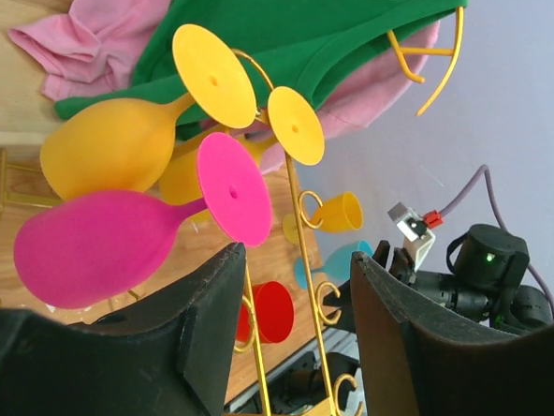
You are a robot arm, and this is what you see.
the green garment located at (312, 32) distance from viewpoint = 426 mm
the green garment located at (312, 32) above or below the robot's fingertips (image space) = above
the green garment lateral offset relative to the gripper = 10 mm to the right
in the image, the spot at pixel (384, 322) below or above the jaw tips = below
